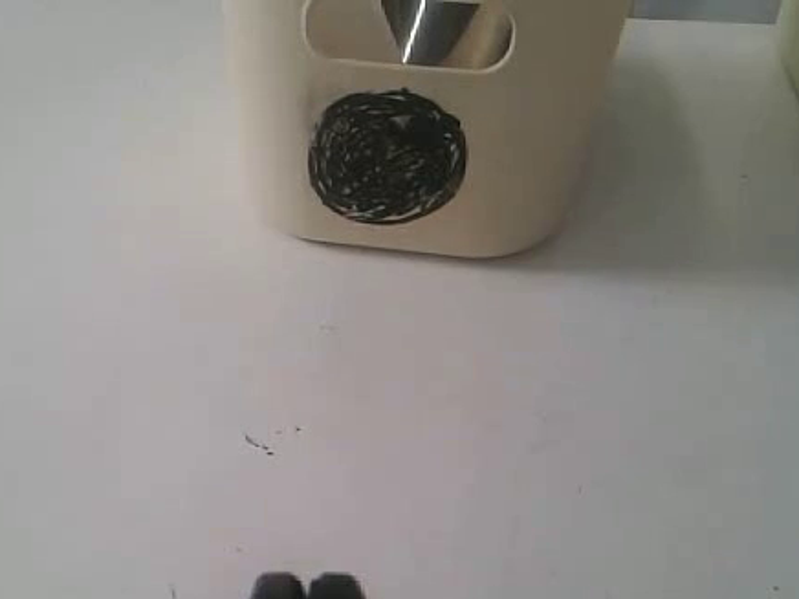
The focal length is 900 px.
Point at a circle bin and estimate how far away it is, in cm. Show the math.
Pixel: (376, 147)
Opposite edges: (242, 129), (591, 129)
Span in the image = 591 − 242 = 349 px
True span ≈ 14.9 cm
Distance from the camera = focal length × true span / span in the image = 900 × 14.9 / 349 = 38.4 cm
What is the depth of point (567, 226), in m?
0.449
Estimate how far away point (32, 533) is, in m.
0.300
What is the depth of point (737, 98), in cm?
56.7
